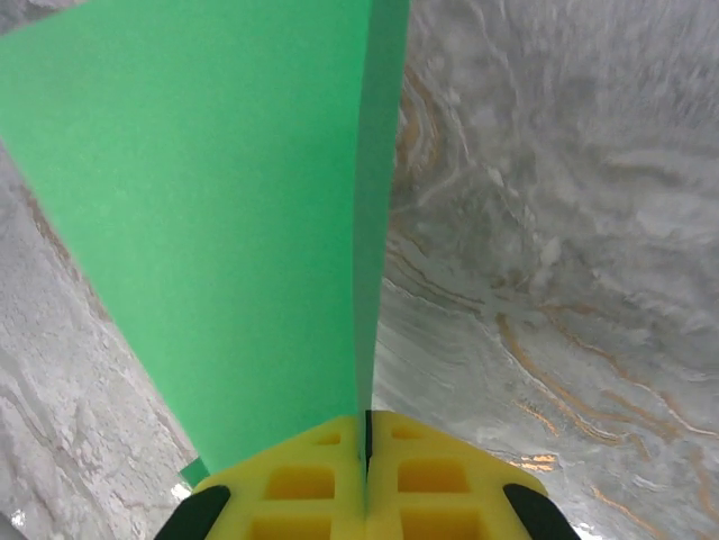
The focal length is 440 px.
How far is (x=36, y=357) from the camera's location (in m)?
0.281

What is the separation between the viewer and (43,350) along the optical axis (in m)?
0.277

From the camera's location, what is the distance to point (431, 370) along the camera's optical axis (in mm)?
164

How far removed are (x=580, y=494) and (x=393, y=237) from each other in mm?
108

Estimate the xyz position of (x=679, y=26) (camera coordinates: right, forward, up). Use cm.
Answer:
(9.5, 13.0, 7.3)

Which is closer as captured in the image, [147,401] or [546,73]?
[546,73]

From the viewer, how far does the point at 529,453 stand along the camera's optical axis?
14.8 cm

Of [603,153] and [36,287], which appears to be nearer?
[603,153]

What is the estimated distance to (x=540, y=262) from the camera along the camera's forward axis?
147 millimetres

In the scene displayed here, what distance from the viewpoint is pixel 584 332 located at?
0.463 feet

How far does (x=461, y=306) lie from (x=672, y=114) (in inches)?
3.45

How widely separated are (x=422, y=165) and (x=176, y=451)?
0.186 m

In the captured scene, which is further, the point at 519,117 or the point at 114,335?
the point at 114,335

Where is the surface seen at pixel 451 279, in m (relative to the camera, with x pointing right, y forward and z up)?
(0.033, 0.160, -0.003)

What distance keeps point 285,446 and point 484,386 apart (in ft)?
0.321

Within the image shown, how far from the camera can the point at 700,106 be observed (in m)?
0.127

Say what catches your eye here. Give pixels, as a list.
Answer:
- green paper [226,215]

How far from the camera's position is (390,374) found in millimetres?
171
